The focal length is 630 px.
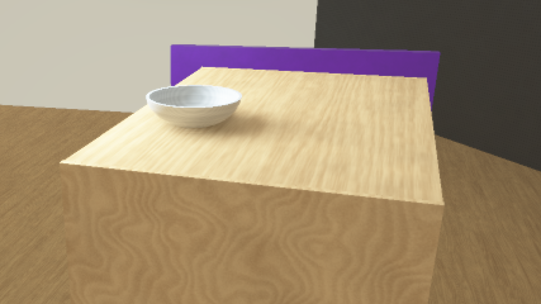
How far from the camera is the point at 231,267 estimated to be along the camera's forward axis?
1.745 feet

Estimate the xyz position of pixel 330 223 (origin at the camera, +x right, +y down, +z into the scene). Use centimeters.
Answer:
(4.5, 5.6, 50.3)

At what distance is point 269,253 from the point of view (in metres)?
0.521

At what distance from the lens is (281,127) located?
66.2 cm

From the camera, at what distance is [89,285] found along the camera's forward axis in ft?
1.859

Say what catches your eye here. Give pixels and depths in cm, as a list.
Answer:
- bowl [194,99]: 70.2 cm

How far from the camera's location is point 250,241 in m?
0.521

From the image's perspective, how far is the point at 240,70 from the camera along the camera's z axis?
93.5cm

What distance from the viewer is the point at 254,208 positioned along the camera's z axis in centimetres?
51.1

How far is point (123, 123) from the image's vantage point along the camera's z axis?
0.656 meters
